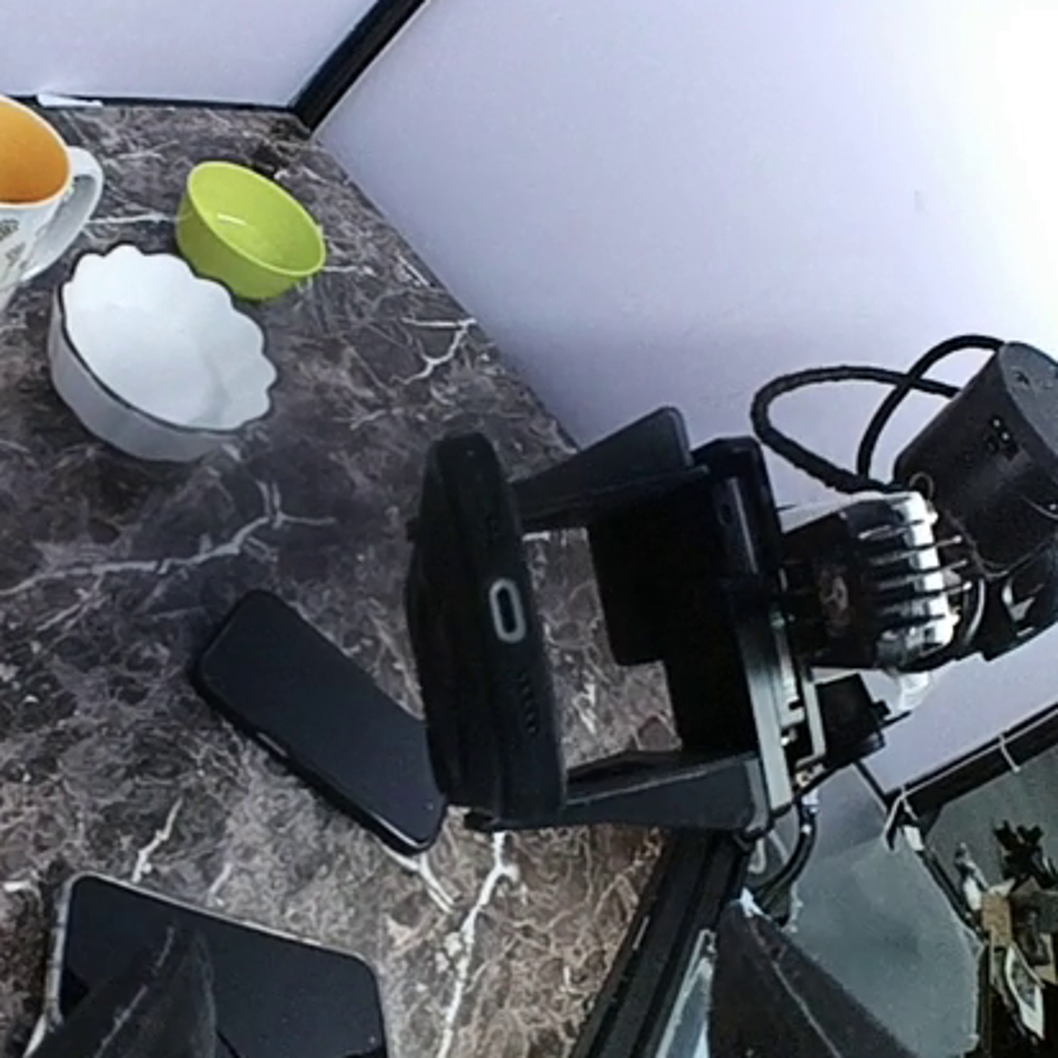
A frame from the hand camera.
Between the dark glossy phone @ x=277, y=680 and the white bowl, the lens is nearest to the dark glossy phone.
Measured end to end, the dark glossy phone @ x=277, y=680 is approximately 15.1cm.
The segment joining the white bowl @ x=160, y=367 and the dark glossy phone @ x=277, y=680 has a length of 19.7cm.
